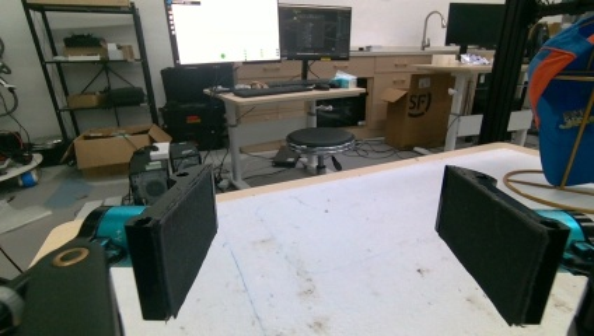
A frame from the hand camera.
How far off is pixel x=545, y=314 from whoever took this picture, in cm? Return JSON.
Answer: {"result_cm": 25.6}
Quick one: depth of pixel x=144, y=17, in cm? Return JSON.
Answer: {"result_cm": 260.9}
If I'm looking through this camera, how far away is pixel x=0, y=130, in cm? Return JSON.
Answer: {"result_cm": 229.6}
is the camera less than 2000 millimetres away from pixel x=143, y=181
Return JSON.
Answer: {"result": true}
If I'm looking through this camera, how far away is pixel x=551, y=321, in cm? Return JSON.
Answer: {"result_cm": 25.0}
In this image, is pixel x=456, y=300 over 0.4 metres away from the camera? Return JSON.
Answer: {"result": false}
